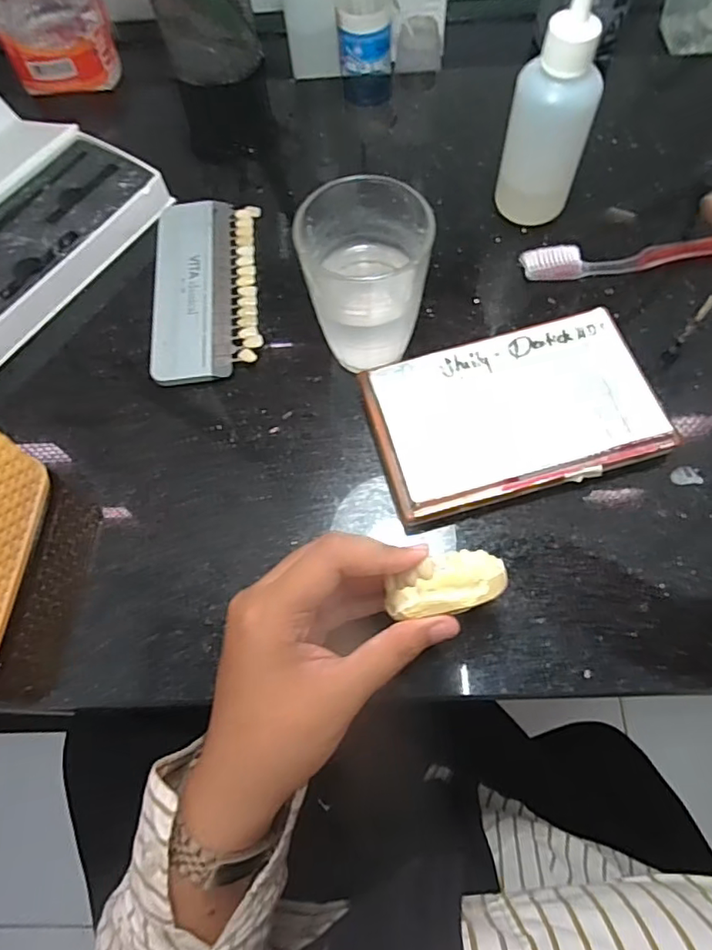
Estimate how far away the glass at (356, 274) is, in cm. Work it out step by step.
Edge pixels: (358, 174), (358, 373)
Real size: about 11.1 cm
Apparent size = 373 - 174 = 199 px
Focal length: about 570 px
Depth = focal length * real size / apparent size = 570 * 11.1 / 199 = 31.8 cm
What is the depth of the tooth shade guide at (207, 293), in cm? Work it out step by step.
Edge pixels: (207, 200), (206, 382)
Real size: about 12.1 cm
Apparent size = sqrt((207 - 206)^2 + (382 - 200)^2) = 182 px
Depth = focal length * real size / apparent size = 570 * 12.1 / 182 = 37.9 cm
